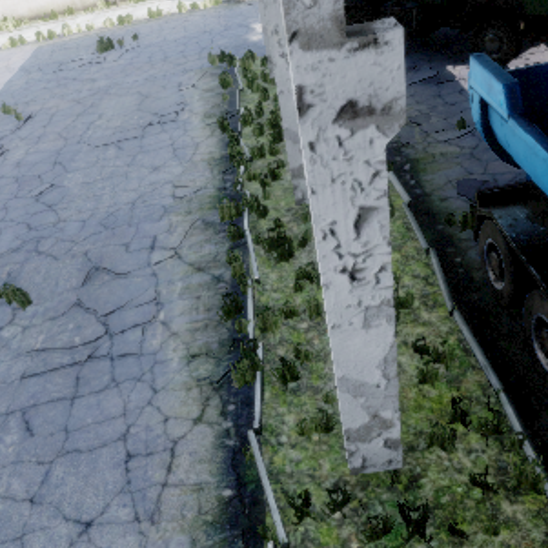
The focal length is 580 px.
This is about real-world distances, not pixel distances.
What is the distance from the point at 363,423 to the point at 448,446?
1.33m

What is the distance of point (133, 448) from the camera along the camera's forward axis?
7554mm

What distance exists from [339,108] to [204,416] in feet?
16.4

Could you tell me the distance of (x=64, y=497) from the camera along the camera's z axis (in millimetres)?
7139

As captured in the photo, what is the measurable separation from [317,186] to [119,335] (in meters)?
5.81

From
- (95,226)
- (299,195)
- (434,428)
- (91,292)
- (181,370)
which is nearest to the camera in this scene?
(434,428)

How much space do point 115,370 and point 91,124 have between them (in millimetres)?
10486

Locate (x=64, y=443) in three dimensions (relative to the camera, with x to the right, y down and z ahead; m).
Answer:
(-2.82, 2.26, 7.79)

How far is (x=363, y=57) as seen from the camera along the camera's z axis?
12.7ft

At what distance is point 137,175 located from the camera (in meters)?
13.7

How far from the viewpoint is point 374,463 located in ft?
21.9

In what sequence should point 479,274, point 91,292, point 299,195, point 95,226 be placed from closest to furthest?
point 479,274 → point 91,292 → point 299,195 → point 95,226

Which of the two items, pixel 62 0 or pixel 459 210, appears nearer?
pixel 459 210

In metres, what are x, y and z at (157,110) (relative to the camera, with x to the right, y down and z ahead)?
(-3.47, -4.86, 16.92)

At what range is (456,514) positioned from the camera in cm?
627

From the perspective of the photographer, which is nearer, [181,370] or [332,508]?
[332,508]

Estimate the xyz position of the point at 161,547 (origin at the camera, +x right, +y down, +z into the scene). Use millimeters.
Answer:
(-1242, 2964, 6419)

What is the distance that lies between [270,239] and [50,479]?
16.9 feet

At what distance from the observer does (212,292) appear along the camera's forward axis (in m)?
9.82

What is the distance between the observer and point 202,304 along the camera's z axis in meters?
9.59

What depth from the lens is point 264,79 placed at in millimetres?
17000

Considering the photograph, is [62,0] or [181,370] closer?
[181,370]

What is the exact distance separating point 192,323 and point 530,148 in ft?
17.9
